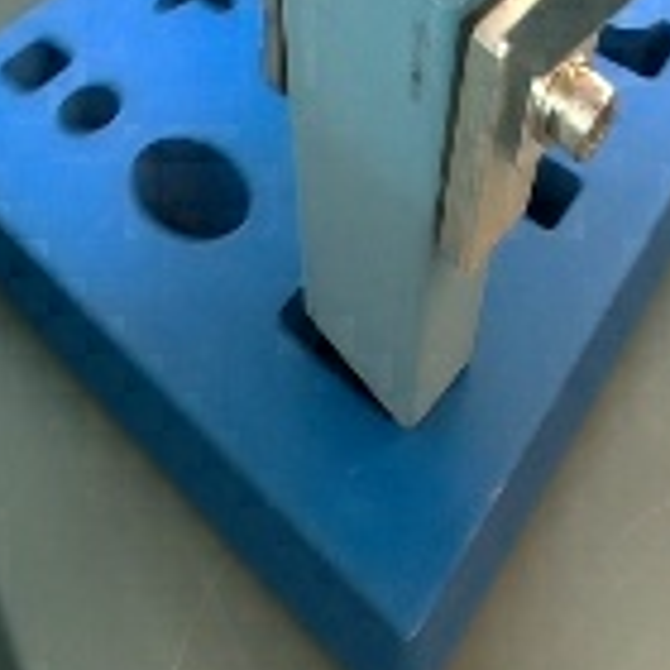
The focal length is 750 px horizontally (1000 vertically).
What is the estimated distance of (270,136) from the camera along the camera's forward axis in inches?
9.72

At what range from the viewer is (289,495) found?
0.593ft

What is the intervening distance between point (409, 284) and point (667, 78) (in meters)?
0.157

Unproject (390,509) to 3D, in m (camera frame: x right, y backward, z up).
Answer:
(0.013, -0.178, -0.031)

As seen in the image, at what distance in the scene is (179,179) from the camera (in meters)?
0.259

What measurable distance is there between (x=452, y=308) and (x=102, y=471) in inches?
5.28

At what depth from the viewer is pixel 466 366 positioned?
197mm

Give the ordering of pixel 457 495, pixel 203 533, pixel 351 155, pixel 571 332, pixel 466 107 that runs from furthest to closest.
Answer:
pixel 203 533 > pixel 571 332 > pixel 457 495 > pixel 351 155 > pixel 466 107

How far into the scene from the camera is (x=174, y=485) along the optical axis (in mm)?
241

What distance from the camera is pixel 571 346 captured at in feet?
0.656

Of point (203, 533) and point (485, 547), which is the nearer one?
point (485, 547)

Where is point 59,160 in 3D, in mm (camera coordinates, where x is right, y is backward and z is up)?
(-91, -245, 43)

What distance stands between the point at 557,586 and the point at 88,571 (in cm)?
13.9

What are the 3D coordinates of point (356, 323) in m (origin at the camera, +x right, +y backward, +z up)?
(0.005, -0.177, 0.002)

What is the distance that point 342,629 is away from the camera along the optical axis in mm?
189

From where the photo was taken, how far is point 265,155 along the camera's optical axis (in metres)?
0.242

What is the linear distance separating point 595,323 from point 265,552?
10.1 centimetres

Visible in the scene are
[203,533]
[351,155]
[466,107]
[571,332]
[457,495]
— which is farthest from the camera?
[203,533]

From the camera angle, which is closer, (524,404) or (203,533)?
(524,404)

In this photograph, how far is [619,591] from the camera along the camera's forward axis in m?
0.219

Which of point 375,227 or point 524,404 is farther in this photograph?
point 524,404

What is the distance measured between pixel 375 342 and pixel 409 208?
0.043 m

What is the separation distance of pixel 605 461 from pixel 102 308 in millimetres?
159
